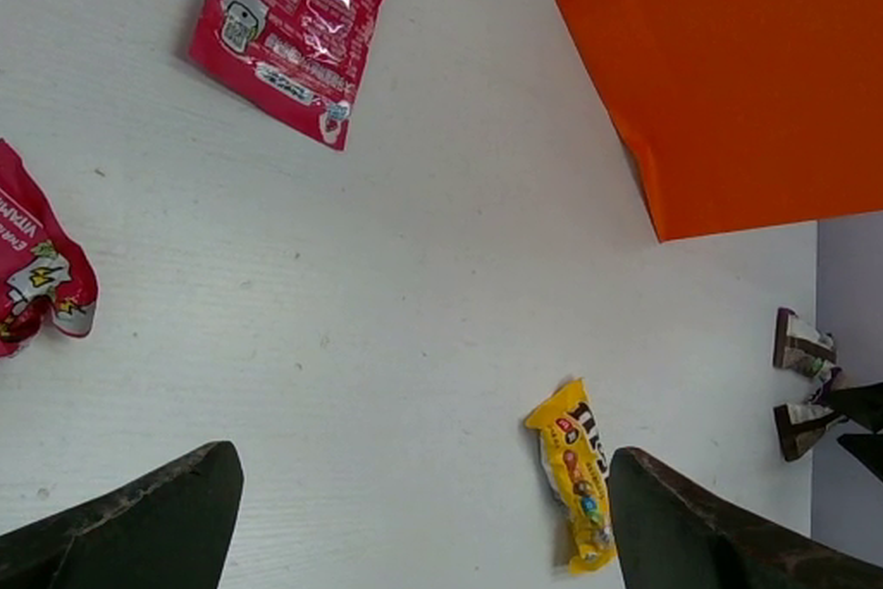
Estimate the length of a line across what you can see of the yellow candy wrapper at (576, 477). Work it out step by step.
Physical span: about 12.8 cm
Opposite edges: (551, 395), (604, 566)
Apparent span = sqrt((604 - 551)^2 + (566 - 395)^2) = 179 px
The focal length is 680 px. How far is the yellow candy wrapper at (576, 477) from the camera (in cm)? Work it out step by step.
Depth = focal length * physical span / apparent span = 680 * 12.8 / 179 = 48.6 cm
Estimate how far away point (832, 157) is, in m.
0.42
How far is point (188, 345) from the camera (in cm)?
30.2
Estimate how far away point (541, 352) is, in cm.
45.9
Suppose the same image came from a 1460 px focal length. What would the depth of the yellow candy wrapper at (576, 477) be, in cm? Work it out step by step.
Depth = focal length * physical span / apparent span = 1460 * 12.8 / 179 = 104.4 cm
